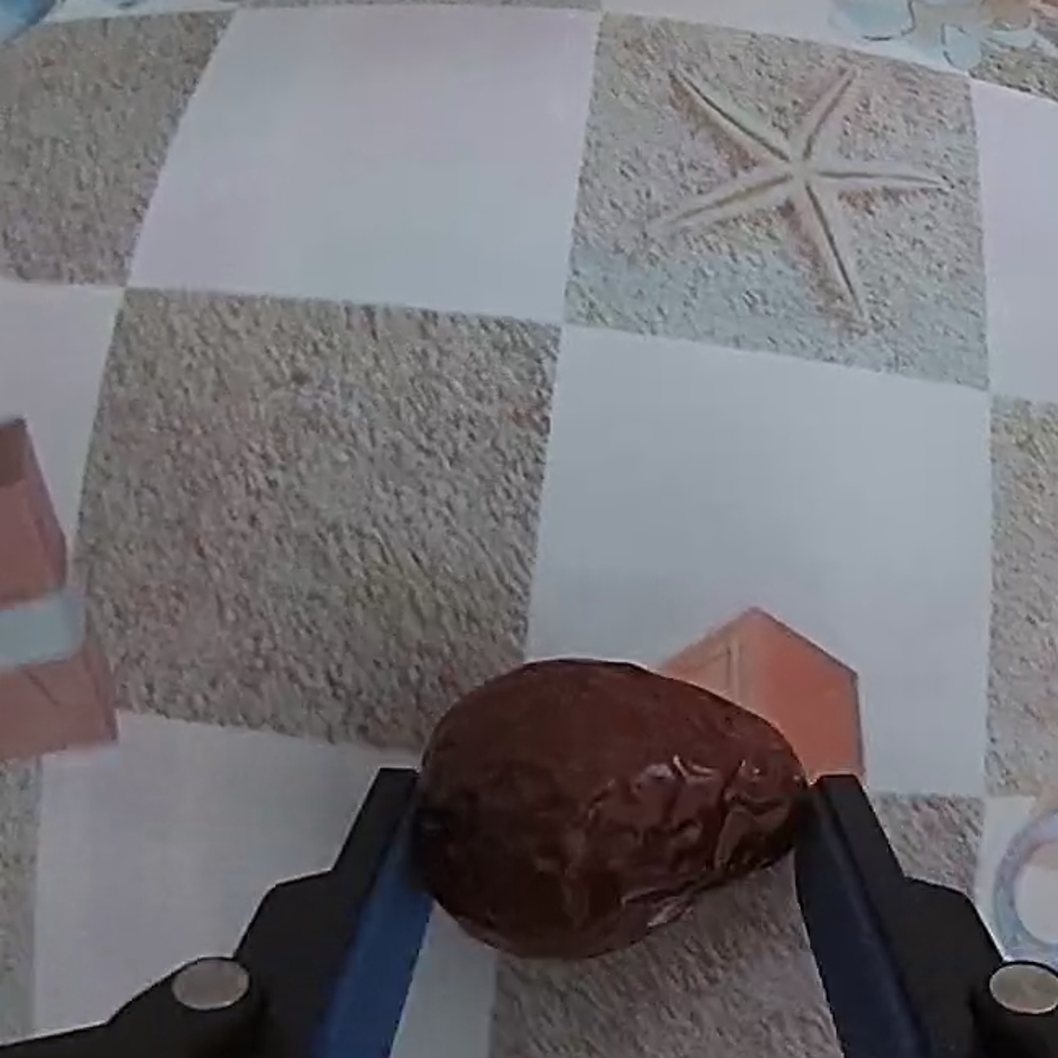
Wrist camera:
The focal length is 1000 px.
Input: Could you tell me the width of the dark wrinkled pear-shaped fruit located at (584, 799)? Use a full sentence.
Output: The width of the dark wrinkled pear-shaped fruit located at (584, 799) is 0.041 m.
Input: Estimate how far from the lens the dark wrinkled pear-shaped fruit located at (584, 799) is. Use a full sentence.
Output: The z-distance from the camera to the dark wrinkled pear-shaped fruit located at (584, 799) is 0.102 m.
